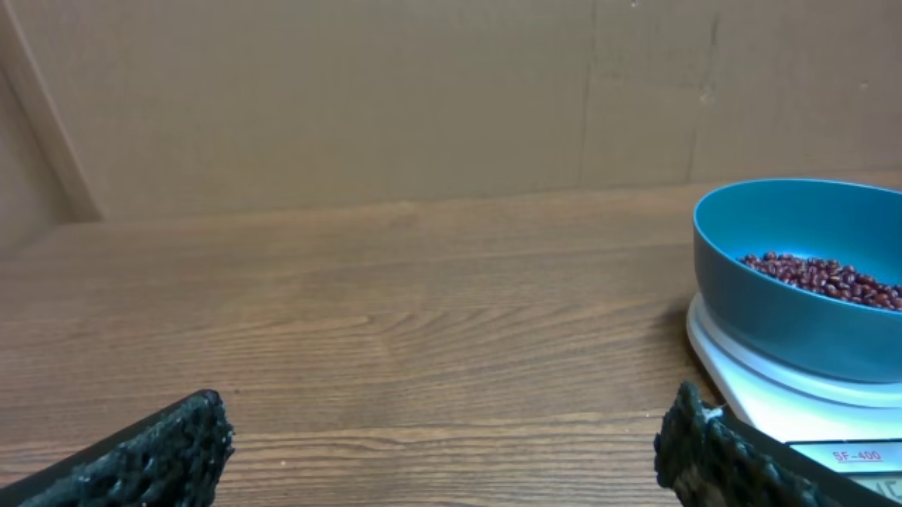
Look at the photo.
Do we move right or left to line up with the bowl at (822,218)? Reply in plain English.
=> In the photo, the bowl is found to the right of the gripper.
what's the forward distance to the bowl from the fingertips along the gripper's axis
Give it in centimetres. Reply in plain English.
=> The forward distance from the fingertips along the approach axis to the bowl is 25.0cm.
how far ahead of the gripper tips is the scale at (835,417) along its axis
Give it in centimetres. Reply in plain English.
=> Along the tool axis, the scale sits beyond the tool tip by 12.2cm.
Could you tell me how far to the left or right the scale is from the fingers in centimetres? Reply in plain English.
=> To line the gripper up with the scale, it needs to move 21.9cm right.
Tell me the up/down offset of the scale relative to the end effector's line of sight in the wrist image. Give it in centimetres. Reply in plain English.
=> In tool coordinates, the vertical delta from the gripper's pointing axis to the scale is 12.6cm down.
